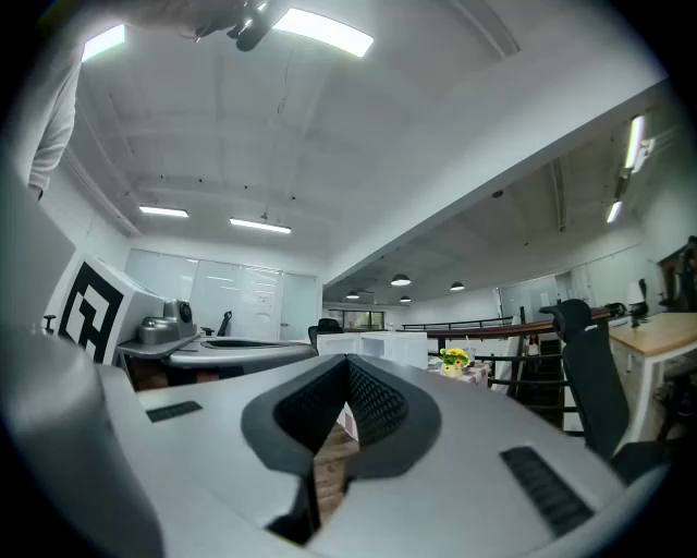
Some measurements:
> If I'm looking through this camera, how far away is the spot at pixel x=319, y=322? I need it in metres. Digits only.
2.11
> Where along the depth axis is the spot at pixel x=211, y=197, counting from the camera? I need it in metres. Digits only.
2.92
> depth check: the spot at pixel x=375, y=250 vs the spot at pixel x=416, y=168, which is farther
spot at pixel x=375, y=250
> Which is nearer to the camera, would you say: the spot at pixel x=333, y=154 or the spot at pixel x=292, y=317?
spot at pixel x=333, y=154
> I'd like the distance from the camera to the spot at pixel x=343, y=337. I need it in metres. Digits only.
1.13
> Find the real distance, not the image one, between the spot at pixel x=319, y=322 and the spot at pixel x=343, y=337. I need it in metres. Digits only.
1.05
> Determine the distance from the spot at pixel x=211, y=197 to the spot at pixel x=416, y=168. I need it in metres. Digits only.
4.24
